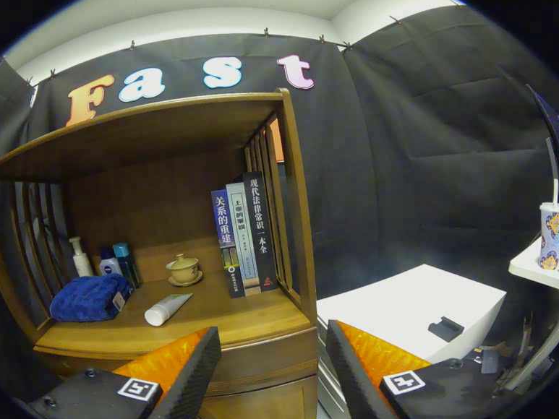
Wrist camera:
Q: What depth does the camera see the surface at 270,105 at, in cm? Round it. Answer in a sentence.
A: In camera coordinates, the surface at 270,105 has a depth of 38 centimetres.
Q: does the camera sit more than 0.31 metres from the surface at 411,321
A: Yes.
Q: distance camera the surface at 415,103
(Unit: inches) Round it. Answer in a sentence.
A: The camera is separated from the surface at 415,103 by 43 inches.
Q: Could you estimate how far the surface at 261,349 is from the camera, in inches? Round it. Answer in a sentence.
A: In camera coordinates, the surface at 261,349 has a depth of 12 inches.
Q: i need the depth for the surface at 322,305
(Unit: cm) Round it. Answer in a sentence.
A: The surface at 322,305 is at a depth of 57 centimetres.
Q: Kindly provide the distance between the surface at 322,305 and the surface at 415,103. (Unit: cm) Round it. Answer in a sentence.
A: Taking depth into account, the surface at 322,305 and the surface at 415,103 are 132 centimetres apart.
